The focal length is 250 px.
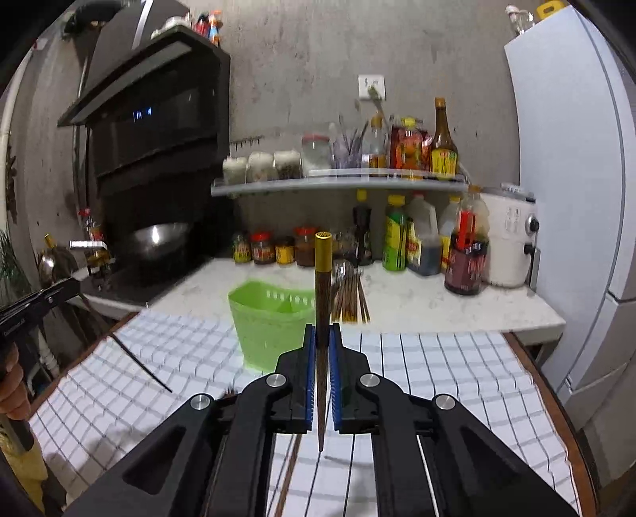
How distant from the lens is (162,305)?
1.937 feet

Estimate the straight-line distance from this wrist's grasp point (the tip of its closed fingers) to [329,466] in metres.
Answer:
0.213

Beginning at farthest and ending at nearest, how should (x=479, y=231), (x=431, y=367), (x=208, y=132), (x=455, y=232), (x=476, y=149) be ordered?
(x=208, y=132)
(x=476, y=149)
(x=455, y=232)
(x=479, y=231)
(x=431, y=367)

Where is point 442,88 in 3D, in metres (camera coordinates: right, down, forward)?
(0.409, -0.620, 0.579)

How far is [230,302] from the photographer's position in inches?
13.60

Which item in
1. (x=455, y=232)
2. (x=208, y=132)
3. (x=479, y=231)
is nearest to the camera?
(x=479, y=231)

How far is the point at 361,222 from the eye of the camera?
76.6cm

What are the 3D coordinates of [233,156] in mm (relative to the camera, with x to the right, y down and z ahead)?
(-323, -422, 784)

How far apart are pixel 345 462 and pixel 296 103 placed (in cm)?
92.4

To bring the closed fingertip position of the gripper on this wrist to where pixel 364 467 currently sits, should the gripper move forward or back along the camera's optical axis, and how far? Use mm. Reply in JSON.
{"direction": "forward", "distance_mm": 87}

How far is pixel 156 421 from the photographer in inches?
9.95

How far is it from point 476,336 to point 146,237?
3.838 ft

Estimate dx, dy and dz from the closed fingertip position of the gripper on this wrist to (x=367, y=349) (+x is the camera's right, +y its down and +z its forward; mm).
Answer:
(83, 106, 300)

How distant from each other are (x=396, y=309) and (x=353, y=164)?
424 mm

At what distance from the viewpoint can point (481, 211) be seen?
51.2 centimetres

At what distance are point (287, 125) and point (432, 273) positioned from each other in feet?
2.237

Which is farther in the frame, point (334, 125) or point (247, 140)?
point (247, 140)

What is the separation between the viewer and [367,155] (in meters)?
0.658

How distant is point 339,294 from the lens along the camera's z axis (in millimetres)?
615

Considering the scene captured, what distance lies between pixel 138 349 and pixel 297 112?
82.2 centimetres

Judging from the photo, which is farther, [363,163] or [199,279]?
[199,279]

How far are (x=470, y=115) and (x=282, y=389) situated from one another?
93.7cm

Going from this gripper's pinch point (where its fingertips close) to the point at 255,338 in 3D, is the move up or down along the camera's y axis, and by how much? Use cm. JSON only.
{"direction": "down", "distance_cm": 6.5}

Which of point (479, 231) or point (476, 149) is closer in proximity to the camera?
point (479, 231)

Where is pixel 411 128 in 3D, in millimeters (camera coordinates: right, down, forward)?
(259, -414, 585)

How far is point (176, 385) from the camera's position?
0.329 m

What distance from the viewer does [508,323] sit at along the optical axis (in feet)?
1.466
